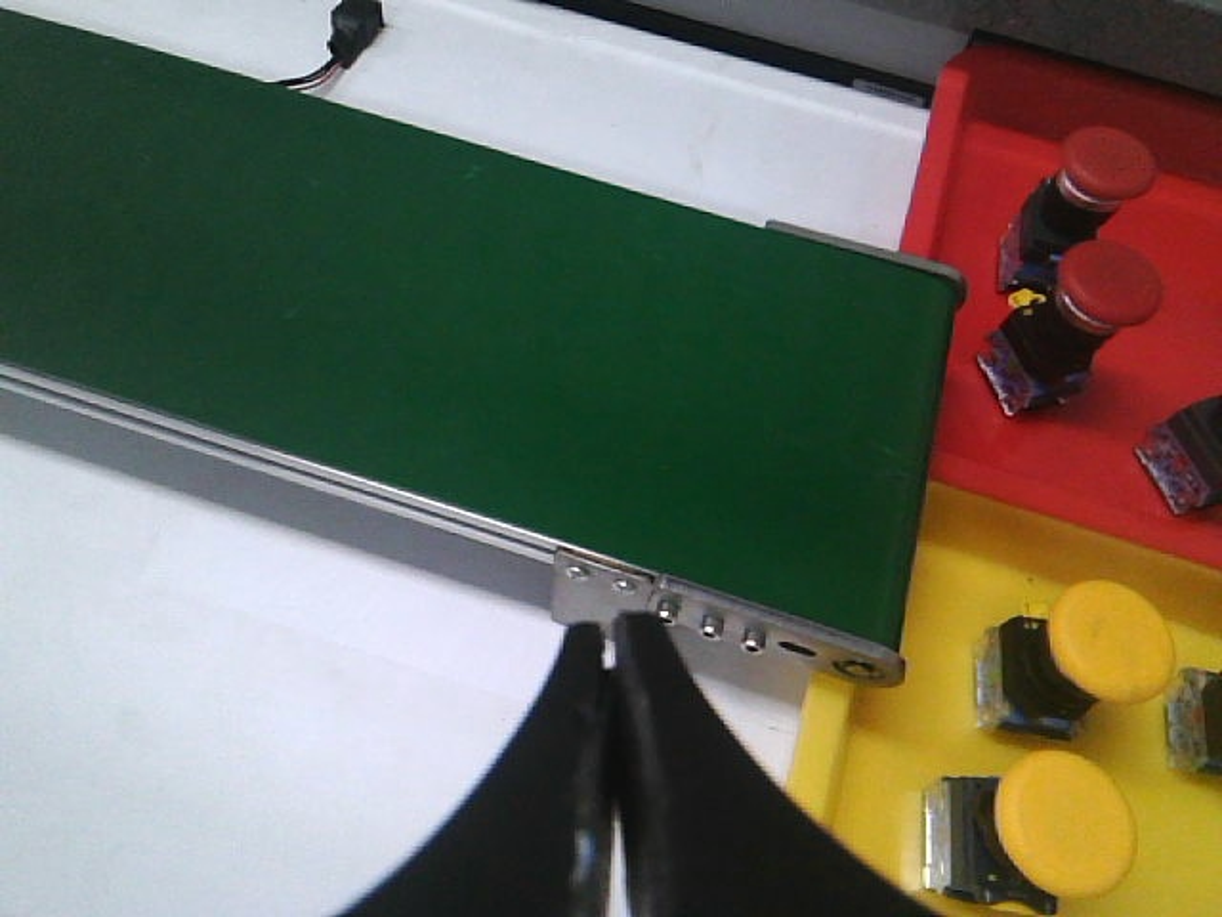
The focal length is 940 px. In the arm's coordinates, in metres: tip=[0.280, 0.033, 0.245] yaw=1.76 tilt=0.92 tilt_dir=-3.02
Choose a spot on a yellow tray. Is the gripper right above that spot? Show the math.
Yellow tray: at (995, 562)
Where the gripper would land: (569, 903)
Error right in the image ≈ 0.167 m
Error up in the image ≈ 0.120 m
Image right, in the arm's axes = (cos(yaw), sin(yaw)) = (cos(1.76), sin(1.76)) = (-0.188, 0.982)
Image up, in the arm's axes = (-sin(yaw), cos(yaw)) = (-0.982, -0.188)
Move = error right × image right + error up × image up = 0.167 × (-0.188, 0.982) + 0.120 × (-0.982, -0.188) = (-0.149, 0.141) m
New position = tip + move = (0.280, 0.033) + (-0.149, 0.141) = (0.131, 0.174) m
Length of the move = √((-0.149)² + 0.141²) = 0.205 m
Lined up (within 0.02 m)? 0.205 ≥ 0.02, so no
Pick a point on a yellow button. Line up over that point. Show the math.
Yellow button: at (1066, 831)
Where the gripper would land: (569, 903)
Error right in the image ≈ 0.133 m
Error up in the image ≈ 0.010 m
Image right, in the arm's axes = (cos(yaw), sin(yaw)) = (cos(1.76), sin(1.76)) = (-0.188, 0.982)
Image up, in the arm's axes = (-sin(yaw), cos(yaw)) = (-0.982, -0.188)
Move = error right × image right + error up × image up = 0.133 × (-0.188, 0.982) + 0.010 × (-0.982, -0.188) = (-0.035, 0.129) m
New position = tip + move = (0.280, 0.033) + (-0.035, 0.129) = (0.245, 0.162) m
Length of the move = √((-0.035)² + 0.129²) = 0.134 m
Lined up to begin with (within 0.02 m)? 0.134 ≥ 0.02, so no
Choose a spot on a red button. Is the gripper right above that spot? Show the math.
Red button: at (1110, 163)
Where the gripper would land: (569, 903)
Error right in the image ≈ 0.210 m
Error up in the image ≈ 0.256 m
Image right, in the arm's axes = (cos(yaw), sin(yaw)) = (cos(1.76), sin(1.76)) = (-0.188, 0.982)
Image up, in the arm's axes = (-sin(yaw), cos(yaw)) = (-0.982, -0.188)
Move = error right × image right + error up × image up = 0.210 × (-0.188, 0.982) + 0.256 × (-0.982, -0.188) = (-0.291, 0.158) m
New position = tip + move = (0.280, 0.033) + (-0.291, 0.158) = (-0.011, 0.191) m
Length of the move = √((-0.291)² + 0.158²) = 0.331 m
Lined up (within 0.02 m)? 0.331 ≥ 0.02, so no
